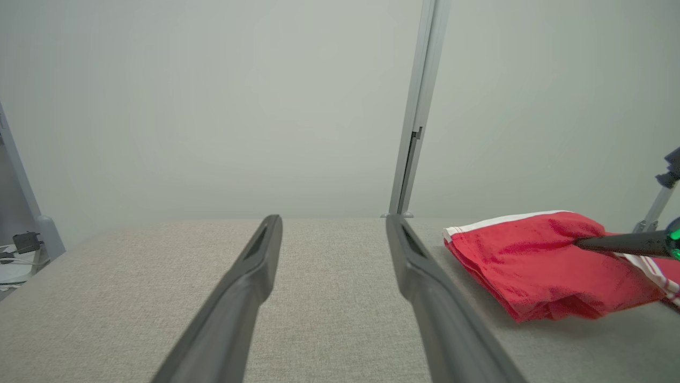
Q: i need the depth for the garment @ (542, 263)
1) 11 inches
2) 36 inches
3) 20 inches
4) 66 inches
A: 1
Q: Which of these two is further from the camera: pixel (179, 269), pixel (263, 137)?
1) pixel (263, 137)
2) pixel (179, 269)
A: 1
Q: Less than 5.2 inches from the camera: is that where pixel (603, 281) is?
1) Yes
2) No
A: 2
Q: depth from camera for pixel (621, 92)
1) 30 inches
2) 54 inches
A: 1
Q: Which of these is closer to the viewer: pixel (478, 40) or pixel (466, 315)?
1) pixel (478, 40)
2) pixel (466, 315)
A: 2
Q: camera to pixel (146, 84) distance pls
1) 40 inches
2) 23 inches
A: 2
